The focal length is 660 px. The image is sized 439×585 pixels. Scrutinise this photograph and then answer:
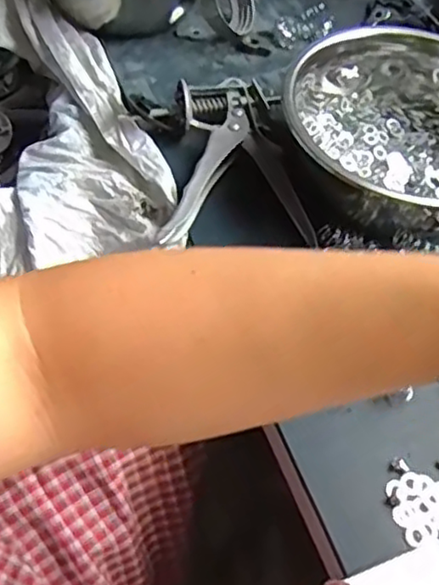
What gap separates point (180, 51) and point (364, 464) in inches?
15.19

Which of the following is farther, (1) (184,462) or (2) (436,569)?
(1) (184,462)

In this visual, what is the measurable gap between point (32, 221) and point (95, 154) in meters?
0.081

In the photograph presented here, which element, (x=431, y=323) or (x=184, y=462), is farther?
(x=184, y=462)

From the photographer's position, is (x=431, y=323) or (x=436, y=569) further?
(x=436, y=569)

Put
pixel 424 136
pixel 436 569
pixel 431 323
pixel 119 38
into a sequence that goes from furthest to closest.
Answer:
pixel 119 38, pixel 424 136, pixel 436 569, pixel 431 323

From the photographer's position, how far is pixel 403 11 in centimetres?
62.8

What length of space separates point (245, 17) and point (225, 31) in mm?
35

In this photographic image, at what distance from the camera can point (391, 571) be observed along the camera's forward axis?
361 mm

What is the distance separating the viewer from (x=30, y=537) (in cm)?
44.8

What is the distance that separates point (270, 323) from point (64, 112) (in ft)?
1.265

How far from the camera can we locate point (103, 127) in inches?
20.55

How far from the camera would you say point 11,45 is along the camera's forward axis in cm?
57.4

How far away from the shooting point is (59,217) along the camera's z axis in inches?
19.32

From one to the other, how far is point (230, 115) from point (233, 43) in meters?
0.117

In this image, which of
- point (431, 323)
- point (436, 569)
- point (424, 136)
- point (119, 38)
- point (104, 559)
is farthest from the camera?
point (119, 38)

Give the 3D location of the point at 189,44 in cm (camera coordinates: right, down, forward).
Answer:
(-2.7, -22.8, 58.9)

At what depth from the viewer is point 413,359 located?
0.793 ft

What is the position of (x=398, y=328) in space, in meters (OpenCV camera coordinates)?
(0.063, 0.012, 0.236)

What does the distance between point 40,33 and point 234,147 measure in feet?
0.680

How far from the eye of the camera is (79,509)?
1.511ft

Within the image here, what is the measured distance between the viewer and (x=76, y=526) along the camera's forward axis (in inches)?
17.91

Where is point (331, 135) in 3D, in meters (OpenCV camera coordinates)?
(0.088, -0.124, 0.510)
